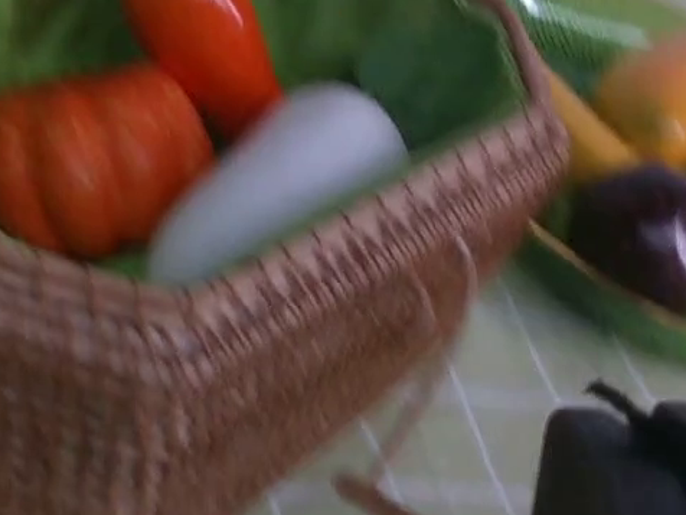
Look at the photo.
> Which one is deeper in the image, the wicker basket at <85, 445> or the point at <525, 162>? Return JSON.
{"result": "point at <525, 162>"}
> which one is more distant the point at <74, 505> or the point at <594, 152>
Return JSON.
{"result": "point at <594, 152>"}
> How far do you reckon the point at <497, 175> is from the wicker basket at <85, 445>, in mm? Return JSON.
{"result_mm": 157}
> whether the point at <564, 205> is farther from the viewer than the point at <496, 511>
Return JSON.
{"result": true}
